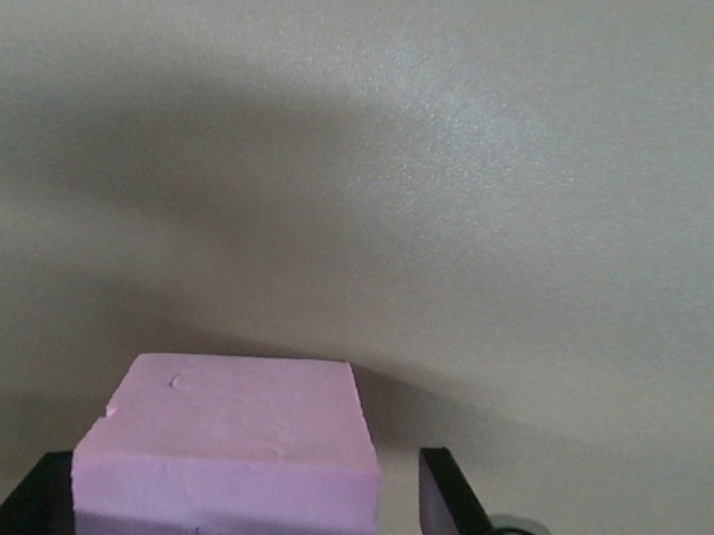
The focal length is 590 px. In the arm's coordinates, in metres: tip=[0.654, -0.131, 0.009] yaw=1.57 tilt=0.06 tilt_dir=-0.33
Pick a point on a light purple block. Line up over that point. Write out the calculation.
Light purple block: pixel (226, 476)
Where the gripper would land: (249, 458)
Error right in the picture ≈ -0.001 m
Error up in the picture ≈ 0.020 m (measured parallel to the ground, though from here the point appears below the landing spot)
Picture right, in the arm's axes = (cos(yaw), sin(yaw)) = (cos(1.57), sin(1.57)) = (0.001, 1.000)
Picture up, in the arm's axes = (-sin(yaw), cos(yaw)) = (-1.000, 0.001)
Move = error right × picture right + error up × picture up = -0.001 × (0.001, 1.000) + 0.020 × (-1.000, 0.001) = (-0.020, -0.001) m
New position = tip + move = (0.654, -0.131) + (-0.020, -0.001) = (0.634, -0.132) m
Length of the move = √((-0.020)² + (-0.001)²) = 0.02002 m
Lined up already (within 0.02 m)? 0.02002 ≥ 0.02, so no
